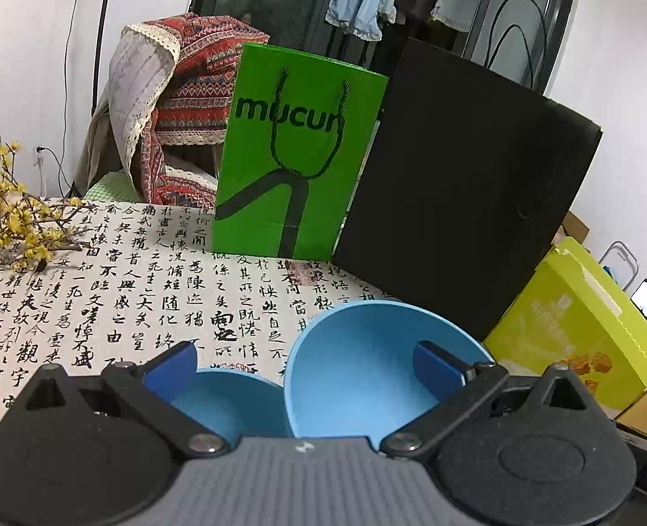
What's the spatial distance between point [314, 250] and the calligraphy-print tablecloth at [128, 285] in centimeters? No need to be exact.
26 cm

What's the depth of point [75, 245] in this frame in centimeters? No need to be exact.
37 cm

What distance is the calligraphy-print tablecloth at [128, 285] from the camera at in centimeters? No need to be exact.
36 cm

quick check: point [436, 159] or point [158, 402] closer to cam?
point [158, 402]

depth of point [49, 431]
I need it in centimeters. No need to be exact.
5 cm

ok so point [314, 250] and point [178, 285], which one is further away from the camera in this shot
point [314, 250]

Work out how far point [158, 402] is from point [436, 159]. I need it in centimeters. No need to be exact.
39 cm

